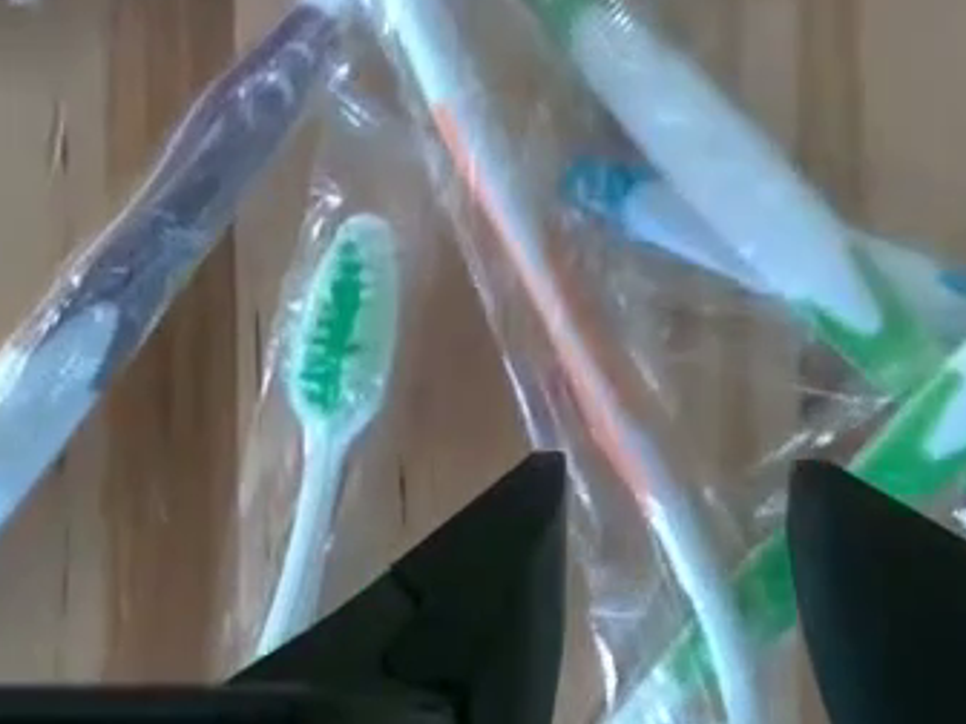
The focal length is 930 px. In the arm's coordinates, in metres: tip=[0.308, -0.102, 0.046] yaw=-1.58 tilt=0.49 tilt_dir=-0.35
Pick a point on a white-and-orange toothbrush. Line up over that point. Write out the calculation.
White-and-orange toothbrush: pixel (590, 403)
Spot straight below the gripper: (633, 504)
Gap right in the picture: about -0.006 m
Gap up in the picture: about 0.015 m
Picture right, in the arm's axes = (cos(yaw), sin(yaw)) = (cos(-1.58), sin(-1.58)) = (-0.009, -1.000)
Picture up, in the arm's axes = (-sin(yaw), cos(yaw)) = (1.000, -0.009)
Move = gap right * picture right + gap up * picture up = -0.006 * (-0.009, -1.000) + 0.015 * (1.000, -0.009) = (0.015, 0.006) m
Target = tip + move = (0.308, -0.102) + (0.015, 0.006) = (0.323, -0.096) m
Length of the move = sqrt(0.015^2 + 0.006^2) = 0.016 m
Lined up before moving (within 0.02 m)? 0.016 < 0.02, so yes
